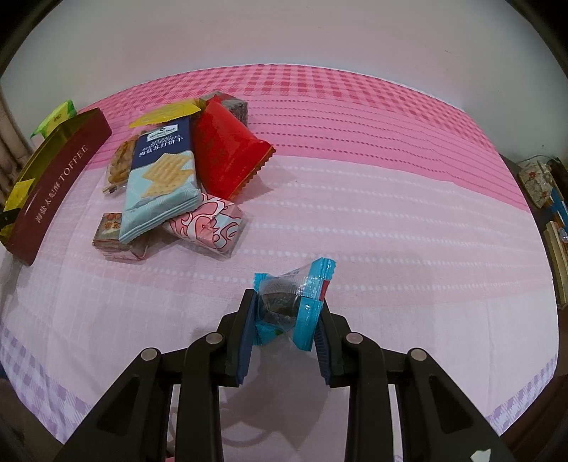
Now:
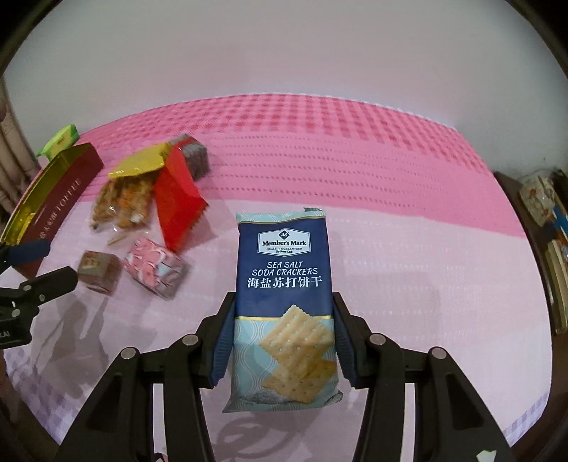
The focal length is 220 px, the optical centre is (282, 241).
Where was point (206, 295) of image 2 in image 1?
[271, 249]
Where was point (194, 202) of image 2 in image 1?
[258, 147]
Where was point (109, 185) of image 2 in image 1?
[128, 144]
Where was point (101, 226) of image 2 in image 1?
[120, 188]
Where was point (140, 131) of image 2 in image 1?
[151, 98]
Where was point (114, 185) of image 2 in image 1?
[134, 142]
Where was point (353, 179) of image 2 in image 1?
[390, 144]
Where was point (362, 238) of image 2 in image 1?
[410, 196]
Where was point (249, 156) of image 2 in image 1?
[286, 117]
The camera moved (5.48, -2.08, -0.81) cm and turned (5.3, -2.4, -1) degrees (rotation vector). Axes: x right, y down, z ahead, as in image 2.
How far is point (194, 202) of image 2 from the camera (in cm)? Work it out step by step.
Match in image 1: (258, 147)
Lens distortion: too large to triangulate
Estimated depth ≈ 14.9 cm
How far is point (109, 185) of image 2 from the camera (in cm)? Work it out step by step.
Match in image 1: (128, 144)
Lens distortion: too large to triangulate
Estimated depth ≈ 19.5 cm
